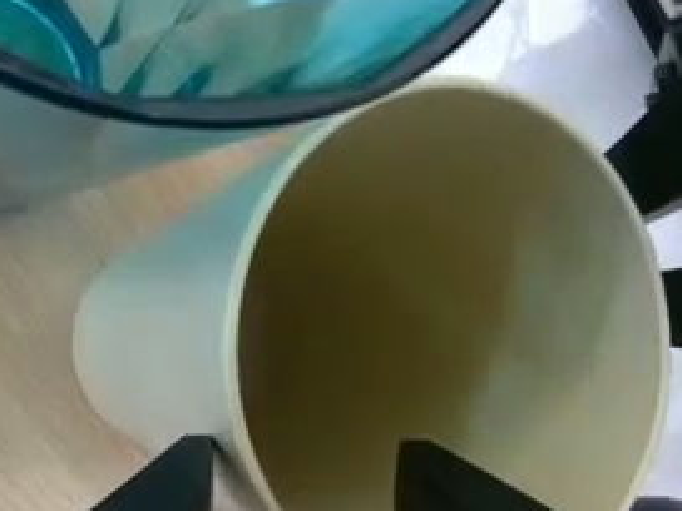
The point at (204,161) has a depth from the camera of 9.8 inches.
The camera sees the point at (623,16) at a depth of 22.9 inches.
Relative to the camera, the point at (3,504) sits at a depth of 8.1 inches.
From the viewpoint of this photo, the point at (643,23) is 23.1 inches away.
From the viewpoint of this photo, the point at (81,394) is 8.7 inches away.
